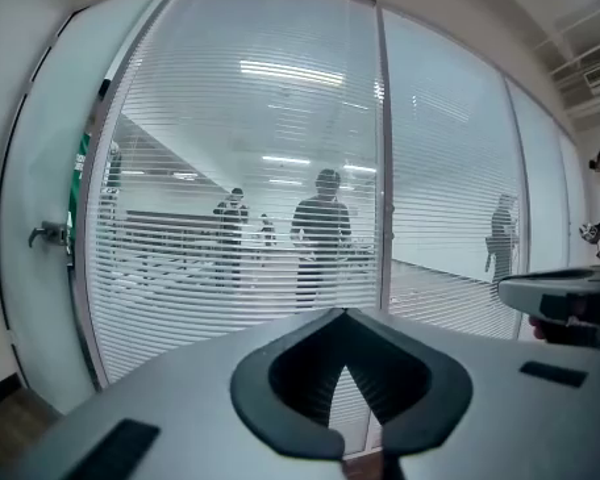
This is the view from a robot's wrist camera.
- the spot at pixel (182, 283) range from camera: 57 centimeters
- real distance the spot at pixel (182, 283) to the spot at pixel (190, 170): 33 centimeters
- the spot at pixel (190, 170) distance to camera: 56 centimeters
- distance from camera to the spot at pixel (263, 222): 59 centimeters
